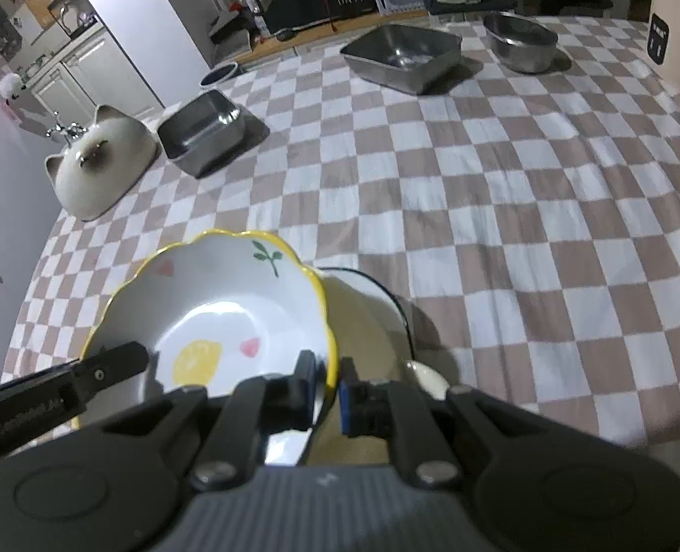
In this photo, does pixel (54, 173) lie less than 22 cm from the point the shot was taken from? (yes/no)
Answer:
no
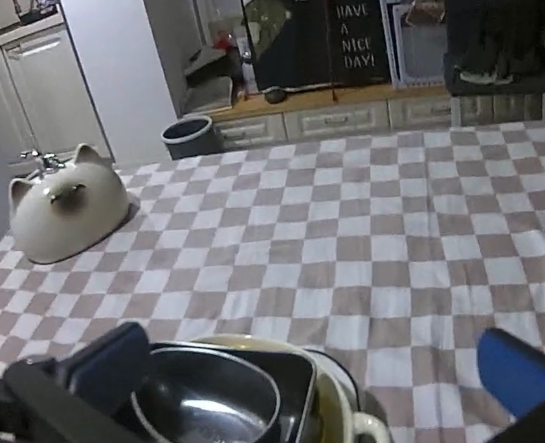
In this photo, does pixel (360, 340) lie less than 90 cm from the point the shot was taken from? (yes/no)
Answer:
yes
